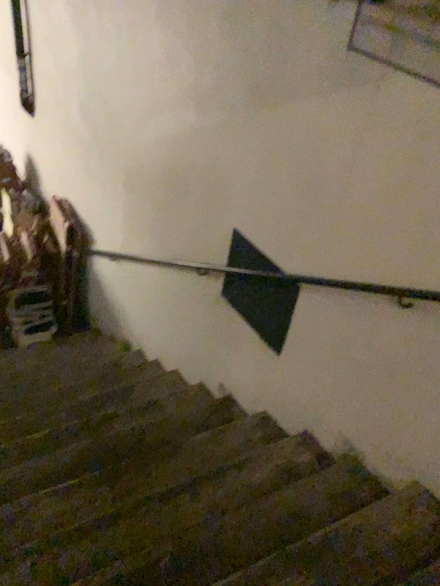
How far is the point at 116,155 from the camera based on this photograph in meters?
4.09

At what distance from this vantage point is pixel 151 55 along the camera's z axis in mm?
3231

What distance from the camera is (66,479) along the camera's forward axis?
2.50 m

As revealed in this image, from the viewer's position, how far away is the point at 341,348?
7.81ft

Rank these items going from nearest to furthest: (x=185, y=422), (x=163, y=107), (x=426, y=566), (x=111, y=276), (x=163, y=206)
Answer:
(x=426, y=566), (x=185, y=422), (x=163, y=107), (x=163, y=206), (x=111, y=276)

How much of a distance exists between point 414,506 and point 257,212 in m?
1.51

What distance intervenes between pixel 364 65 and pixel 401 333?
101 centimetres

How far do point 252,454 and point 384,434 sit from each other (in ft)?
2.12

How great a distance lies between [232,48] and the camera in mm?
2517

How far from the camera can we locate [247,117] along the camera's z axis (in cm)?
256

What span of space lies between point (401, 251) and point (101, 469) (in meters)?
1.72

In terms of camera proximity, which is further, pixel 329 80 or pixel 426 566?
pixel 329 80

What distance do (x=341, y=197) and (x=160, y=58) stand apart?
1642 millimetres

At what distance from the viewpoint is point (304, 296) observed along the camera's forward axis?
8.30ft

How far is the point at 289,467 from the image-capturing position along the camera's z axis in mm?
2388

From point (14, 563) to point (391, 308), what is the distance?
1739 mm

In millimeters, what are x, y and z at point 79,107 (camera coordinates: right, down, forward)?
(-1225, -1611, 4574)

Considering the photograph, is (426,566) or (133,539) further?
(133,539)

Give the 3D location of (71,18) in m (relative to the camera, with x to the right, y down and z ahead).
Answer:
(-1.21, -2.23, 4.28)

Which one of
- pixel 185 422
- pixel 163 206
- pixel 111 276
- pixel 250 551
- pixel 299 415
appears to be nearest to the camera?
pixel 250 551

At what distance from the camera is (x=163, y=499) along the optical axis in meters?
2.28

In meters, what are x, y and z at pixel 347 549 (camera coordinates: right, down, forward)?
(0.44, 0.89, 1.83)
